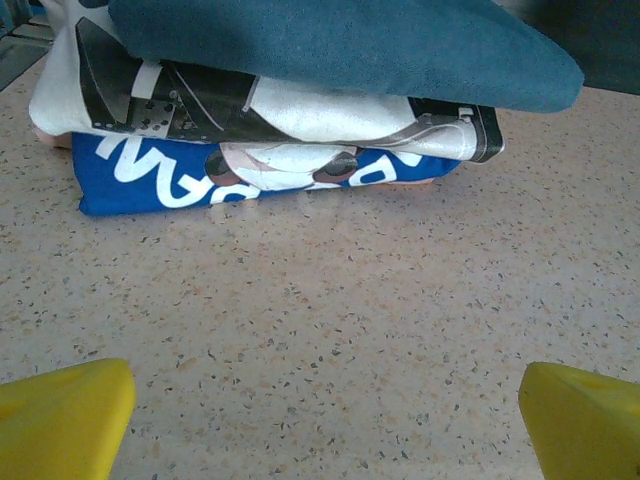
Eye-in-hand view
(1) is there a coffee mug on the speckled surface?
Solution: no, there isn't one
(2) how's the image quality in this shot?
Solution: a bit grainy and dim, mostly in focus
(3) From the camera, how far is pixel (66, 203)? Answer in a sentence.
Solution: It's 21 cm away.
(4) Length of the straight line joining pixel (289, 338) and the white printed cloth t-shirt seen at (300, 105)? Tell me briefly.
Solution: About 11 cm.
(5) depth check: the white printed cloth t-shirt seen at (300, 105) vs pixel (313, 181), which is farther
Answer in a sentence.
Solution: Pixel (313, 181) is further.
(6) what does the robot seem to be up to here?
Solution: it looks like it's handling or stacking folded clothes.
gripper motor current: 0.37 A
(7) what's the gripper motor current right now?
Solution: the gripper motor current is 0.37 A.
